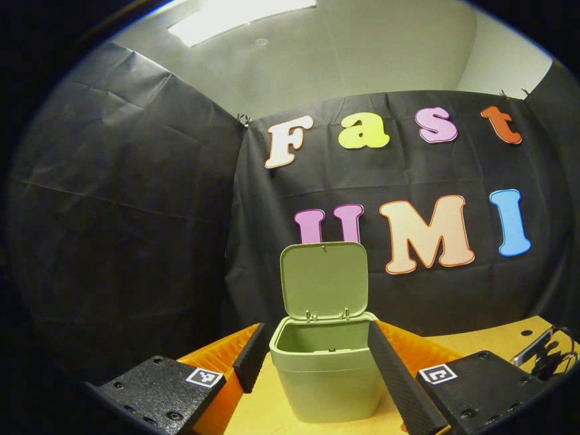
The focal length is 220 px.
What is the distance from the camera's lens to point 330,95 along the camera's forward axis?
3.447ft

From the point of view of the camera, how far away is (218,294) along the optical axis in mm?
890

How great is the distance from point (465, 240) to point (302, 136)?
877 millimetres

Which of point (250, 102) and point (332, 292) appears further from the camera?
point (250, 102)

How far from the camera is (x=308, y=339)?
1.427 feet

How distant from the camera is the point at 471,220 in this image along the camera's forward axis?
55.6cm

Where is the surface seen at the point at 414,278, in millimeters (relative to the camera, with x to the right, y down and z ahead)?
(442, 246, 631)

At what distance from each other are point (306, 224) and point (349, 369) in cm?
69.6

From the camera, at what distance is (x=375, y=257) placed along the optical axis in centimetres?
71.7

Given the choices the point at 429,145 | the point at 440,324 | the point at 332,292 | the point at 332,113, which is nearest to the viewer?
the point at 332,292

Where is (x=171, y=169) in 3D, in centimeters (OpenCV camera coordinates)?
(-44.6, -20.4, 68.2)

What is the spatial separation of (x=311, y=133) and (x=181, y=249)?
81.2 centimetres

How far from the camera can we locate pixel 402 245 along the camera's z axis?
66.8cm

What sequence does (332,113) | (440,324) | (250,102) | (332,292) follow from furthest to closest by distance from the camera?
(250,102)
(332,113)
(440,324)
(332,292)

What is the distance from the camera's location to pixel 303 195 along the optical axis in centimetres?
91.1

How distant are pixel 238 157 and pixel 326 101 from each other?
582 millimetres

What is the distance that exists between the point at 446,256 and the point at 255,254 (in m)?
0.841

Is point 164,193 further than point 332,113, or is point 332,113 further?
point 332,113

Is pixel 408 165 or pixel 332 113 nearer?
pixel 408 165

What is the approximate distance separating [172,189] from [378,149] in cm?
82.5

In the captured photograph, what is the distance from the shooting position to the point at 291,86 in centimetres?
116.0

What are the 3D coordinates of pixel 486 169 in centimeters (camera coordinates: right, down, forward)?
(76.1, -24.0, 54.1)

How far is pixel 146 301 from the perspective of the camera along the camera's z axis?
519 millimetres
